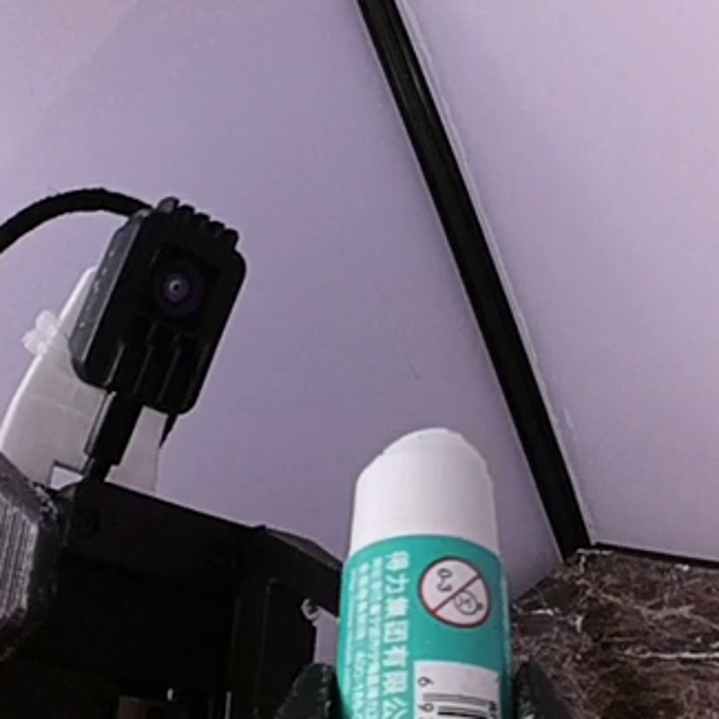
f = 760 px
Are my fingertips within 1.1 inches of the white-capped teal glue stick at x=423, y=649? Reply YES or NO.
YES

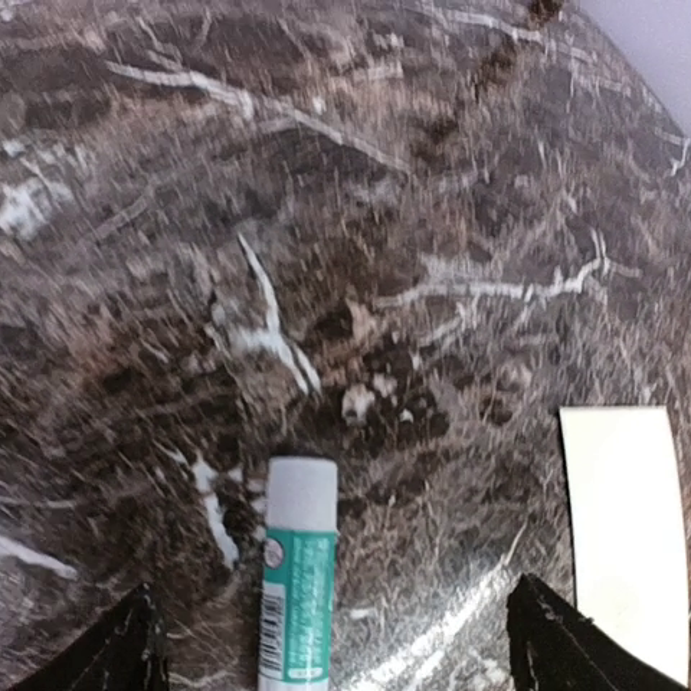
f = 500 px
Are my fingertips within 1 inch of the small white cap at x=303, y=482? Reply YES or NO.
NO

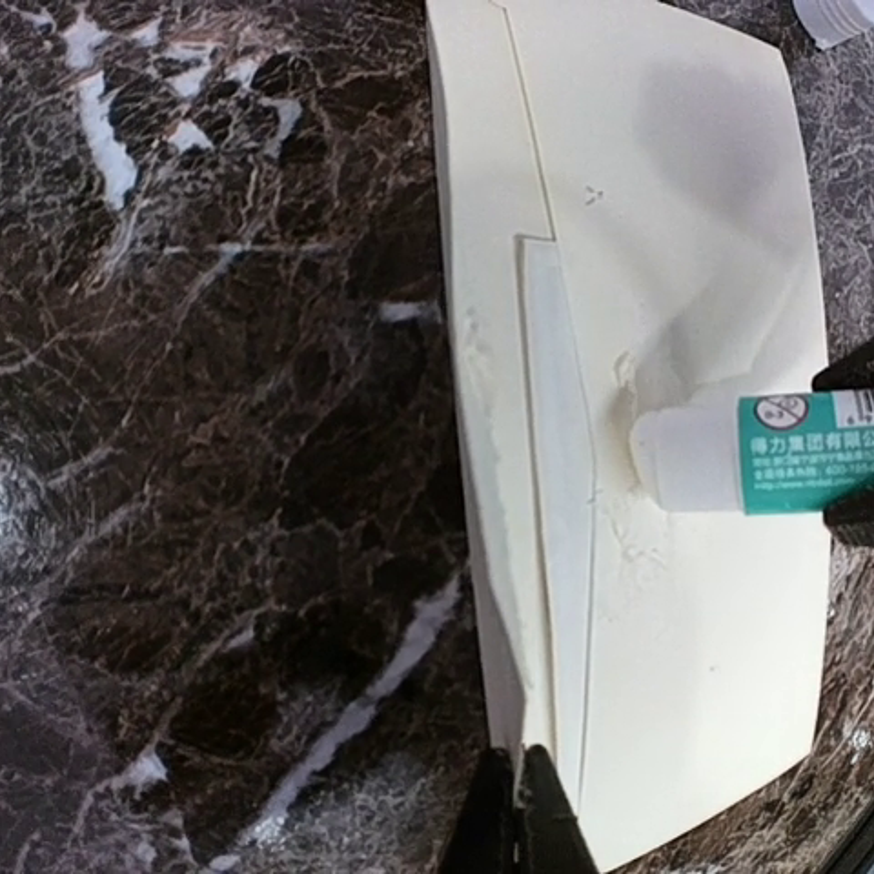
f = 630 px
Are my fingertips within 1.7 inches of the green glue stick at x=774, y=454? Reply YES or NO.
NO

